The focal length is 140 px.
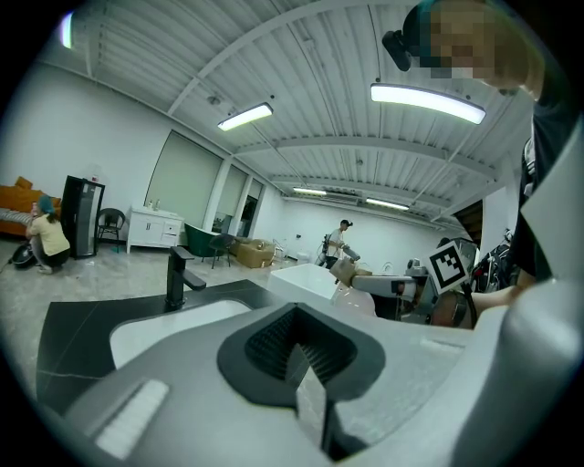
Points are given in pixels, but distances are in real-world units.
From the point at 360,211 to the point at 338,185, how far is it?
52.76 inches

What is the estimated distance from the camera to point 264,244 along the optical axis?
11.135 ft

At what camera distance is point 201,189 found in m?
2.912

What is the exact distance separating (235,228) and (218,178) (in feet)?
5.035

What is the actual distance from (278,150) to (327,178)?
65.50 inches

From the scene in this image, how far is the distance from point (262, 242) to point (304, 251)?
1.965 metres

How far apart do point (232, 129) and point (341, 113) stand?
84.48 inches

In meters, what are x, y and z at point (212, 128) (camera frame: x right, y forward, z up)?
(-1.750, 2.276, 2.315)

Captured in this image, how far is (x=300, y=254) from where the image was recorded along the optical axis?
15.571 feet

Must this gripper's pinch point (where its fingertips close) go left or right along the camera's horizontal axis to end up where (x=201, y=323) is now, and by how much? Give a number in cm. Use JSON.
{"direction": "left", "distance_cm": 28.7}

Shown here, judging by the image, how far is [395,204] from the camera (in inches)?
119.99

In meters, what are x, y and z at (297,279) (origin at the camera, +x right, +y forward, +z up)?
(0.059, 2.128, -0.710)

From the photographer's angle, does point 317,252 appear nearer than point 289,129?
No

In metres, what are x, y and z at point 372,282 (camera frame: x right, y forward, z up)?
(0.131, 0.202, -0.078)

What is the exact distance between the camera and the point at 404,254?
12.209 feet

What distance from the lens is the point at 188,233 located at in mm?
2466

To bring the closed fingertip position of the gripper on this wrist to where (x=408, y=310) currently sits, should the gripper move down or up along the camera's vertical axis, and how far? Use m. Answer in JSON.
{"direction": "down", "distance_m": 0.077}

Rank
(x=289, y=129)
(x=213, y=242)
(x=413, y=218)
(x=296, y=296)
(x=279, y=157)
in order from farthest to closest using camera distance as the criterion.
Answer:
(x=413, y=218) → (x=279, y=157) → (x=213, y=242) → (x=289, y=129) → (x=296, y=296)

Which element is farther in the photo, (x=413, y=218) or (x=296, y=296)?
(x=413, y=218)

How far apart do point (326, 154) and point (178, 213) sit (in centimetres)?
347.7

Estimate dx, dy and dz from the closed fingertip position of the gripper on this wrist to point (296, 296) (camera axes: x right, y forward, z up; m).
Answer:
(0.021, 1.217, -0.576)

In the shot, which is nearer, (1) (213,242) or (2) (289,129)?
(2) (289,129)

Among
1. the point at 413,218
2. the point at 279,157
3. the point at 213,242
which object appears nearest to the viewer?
the point at 213,242

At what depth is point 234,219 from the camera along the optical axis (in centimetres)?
401.8

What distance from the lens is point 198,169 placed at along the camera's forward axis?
2699 millimetres

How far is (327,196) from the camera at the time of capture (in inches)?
178.11

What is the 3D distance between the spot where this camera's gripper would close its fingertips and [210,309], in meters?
0.452
